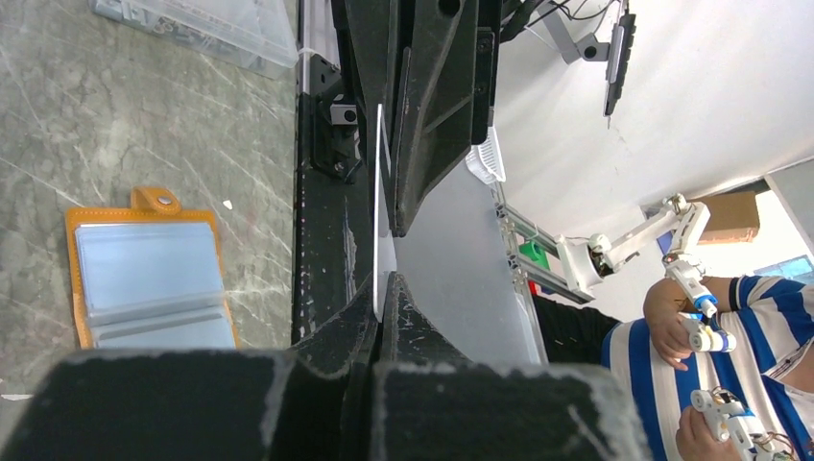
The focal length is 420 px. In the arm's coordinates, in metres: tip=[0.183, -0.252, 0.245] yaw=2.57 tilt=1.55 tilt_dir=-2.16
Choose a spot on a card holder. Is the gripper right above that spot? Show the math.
Card holder: at (142, 247)
Going straight down, the gripper lands at: (147, 401)
Offset right in the picture: about -0.046 m
Offset up in the picture: about 0.097 m
Picture right, in the arm's axes = (cos(yaw), sin(yaw)) = (cos(2.57), sin(2.57)) = (-0.841, 0.541)
Picture up, in the arm's axes = (-sin(yaw), cos(yaw)) = (-0.541, -0.841)
Move = offset right * picture right + offset up * picture up = -0.046 * (-0.841, 0.541) + 0.097 * (-0.541, -0.841) = (-0.014, -0.106) m
New position = tip + move = (0.183, -0.252) + (-0.014, -0.106) = (0.169, -0.358) m
Length of the move = sqrt((-0.014)^2 + (-0.106)^2) = 0.107 m
Lined up (within 0.02 m)? 0.107 >= 0.02, so no
